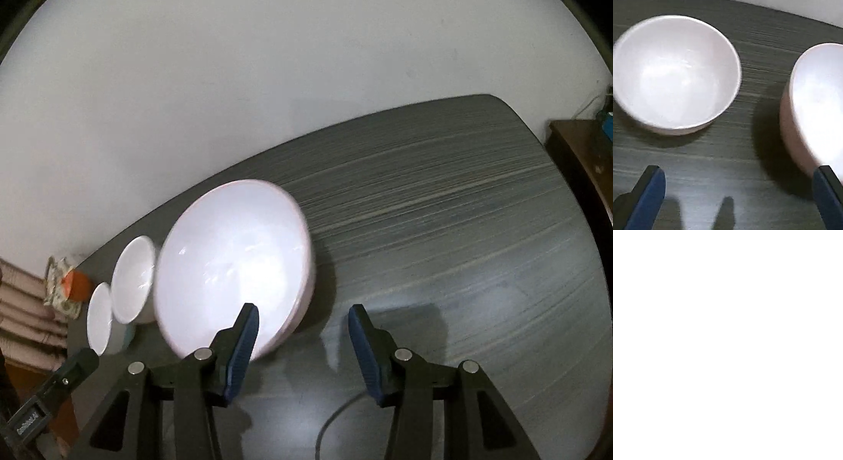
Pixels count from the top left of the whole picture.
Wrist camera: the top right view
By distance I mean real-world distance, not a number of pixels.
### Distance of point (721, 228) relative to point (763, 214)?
Approximately 4.1 centimeters.

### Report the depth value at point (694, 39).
20.9 centimeters, roughly.

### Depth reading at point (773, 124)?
That's 26.4 centimeters.

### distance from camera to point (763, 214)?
That's 22.3 centimeters.

